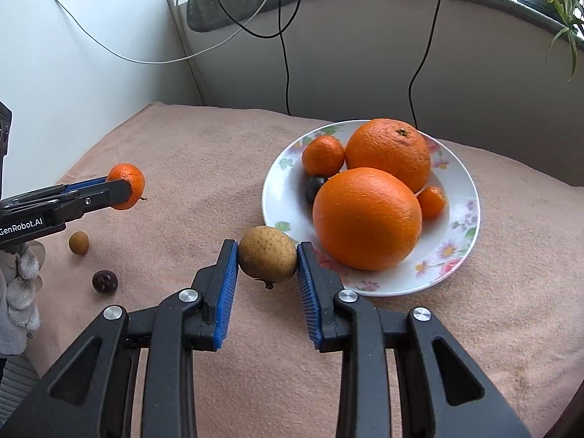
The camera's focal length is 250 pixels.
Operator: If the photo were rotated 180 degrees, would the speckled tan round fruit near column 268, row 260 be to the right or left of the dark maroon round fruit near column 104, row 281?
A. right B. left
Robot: B
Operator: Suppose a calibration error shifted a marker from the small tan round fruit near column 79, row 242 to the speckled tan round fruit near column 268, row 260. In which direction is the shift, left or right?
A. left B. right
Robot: B
